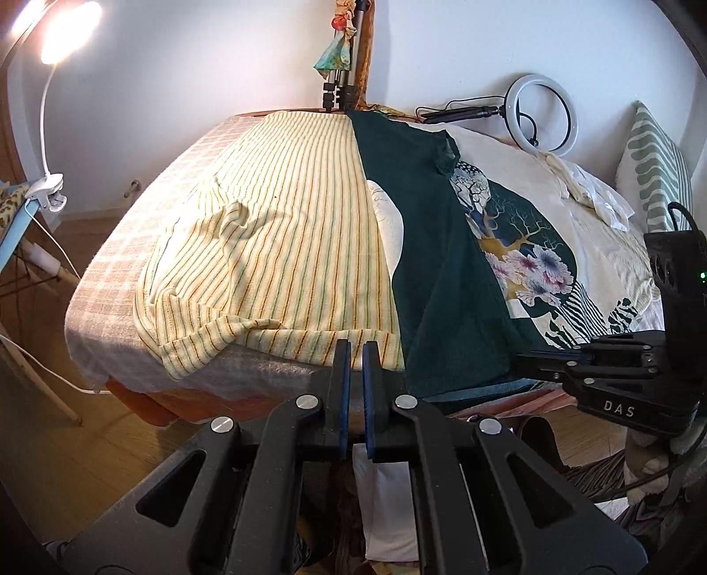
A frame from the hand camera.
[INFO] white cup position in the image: Not in this picture
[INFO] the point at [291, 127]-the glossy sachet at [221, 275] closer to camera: Not in frame
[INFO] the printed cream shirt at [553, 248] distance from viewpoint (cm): 28.1
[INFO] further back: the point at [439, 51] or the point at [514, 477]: point at [439, 51]
